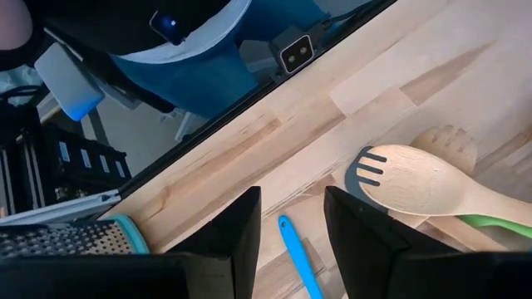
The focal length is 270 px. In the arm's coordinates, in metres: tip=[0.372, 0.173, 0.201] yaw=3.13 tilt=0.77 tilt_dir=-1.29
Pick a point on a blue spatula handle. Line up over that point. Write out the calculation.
Blue spatula handle: at (300, 254)
Where the gripper would land: (331, 234)
Gap right in the image ≈ -0.034 m
Gap up in the image ≈ -0.021 m
Image right, in the arm's axes = (cos(yaw), sin(yaw)) = (cos(3.13), sin(3.13)) = (-1.000, 0.012)
Image up, in the arm's axes = (-sin(yaw), cos(yaw)) = (-0.012, -1.000)
Move = gap right × image right + gap up × image up = -0.034 × (-1.000, 0.012) + (-0.021) × (-0.012, -1.000) = (0.034, 0.021) m
New position = tip + move = (0.372, 0.173) + (0.034, 0.021) = (0.406, 0.194) m
Length of the move = √(0.034² + 0.021²) = 0.040 m
Lined up to begin with (within 0.02 m)? 0.040 ≥ 0.02, so no
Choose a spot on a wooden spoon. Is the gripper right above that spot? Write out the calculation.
Wooden spoon: at (440, 190)
Where the gripper would land: (331, 234)
Gap right in the image ≈ 0.104 m
Gap up in the image ≈ 0.034 m
Image right, in the arm's axes = (cos(yaw), sin(yaw)) = (cos(3.13), sin(3.13)) = (-1.000, 0.012)
Image up, in the arm's axes = (-sin(yaw), cos(yaw)) = (-0.012, -1.000)
Move = gap right × image right + gap up × image up = 0.104 × (-1.000, 0.012) + 0.034 × (-0.012, -1.000) = (-0.104, -0.033) m
New position = tip + move = (0.372, 0.173) + (-0.104, -0.033) = (0.268, 0.140) m
Length of the move = √((-0.104)² + (-0.033)²) = 0.109 m
Lined up (within 0.02 m)? 0.109 ≥ 0.02, so no
